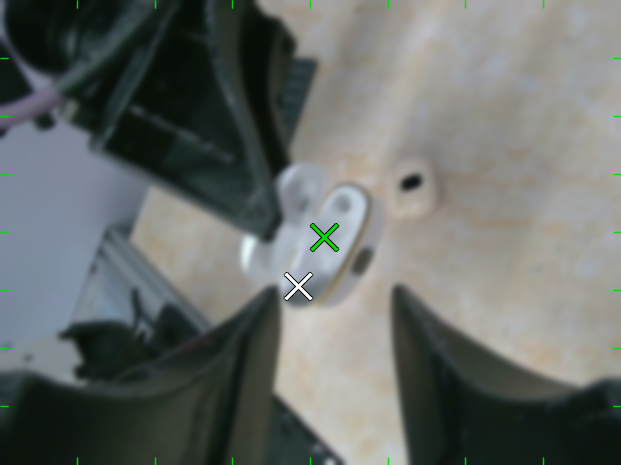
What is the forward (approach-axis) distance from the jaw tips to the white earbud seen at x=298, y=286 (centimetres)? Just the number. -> 0.8
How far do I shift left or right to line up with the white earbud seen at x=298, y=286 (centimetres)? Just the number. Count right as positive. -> -1.5
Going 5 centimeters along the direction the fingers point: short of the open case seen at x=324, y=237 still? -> Nope.
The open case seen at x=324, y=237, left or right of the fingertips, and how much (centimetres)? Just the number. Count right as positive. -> -0.5
